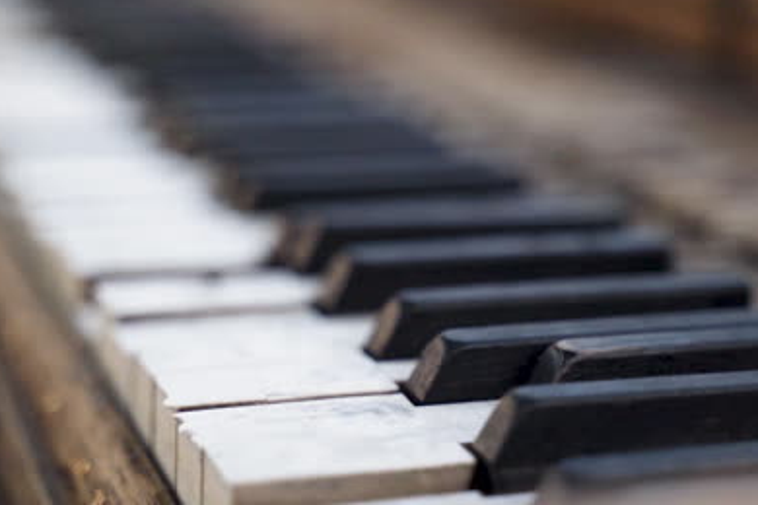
The z-distance from the camera to the black key near 525,344 is 17.5 in.
The nearer to the camera, of the dirty white key near 240,366 and the white key near 164,247, is the dirty white key.
In camera coordinates, the spot at pixel 294,352 has a depth of 18.5 in.
The spot at pixel 32,286 lies at roughly 22.7 in from the camera.
From where the picture was taken, the spot at pixel 80,393 is about 19.6 in away.
The spot at pixel 484,302 is at a depth of 18.8 in.
A string stretched from the white key near 164,247 to the dirty white key near 240,366 would measure 4.0 in.
